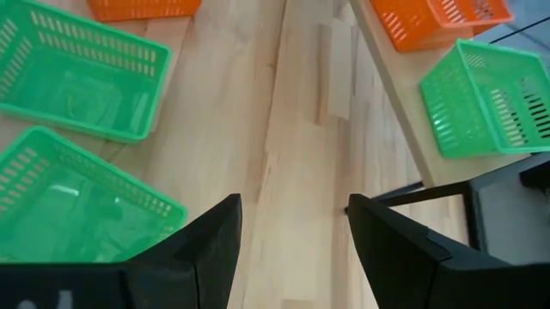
Q1. Identify whichever of the spot at column 413, row 111 and the spot at column 345, row 69 lies farther from the camera. Tell me briefly.
A1. That's the spot at column 345, row 69.

Q2. In this picture, how far from the camera is the spot at column 146, row 195? Round it. Tell me briefly.
A2. I'd estimate 10 in.

Q3. The spot at column 231, row 177 — depth? Round it. Tell me briefly.
A3. About 14 in from the camera.

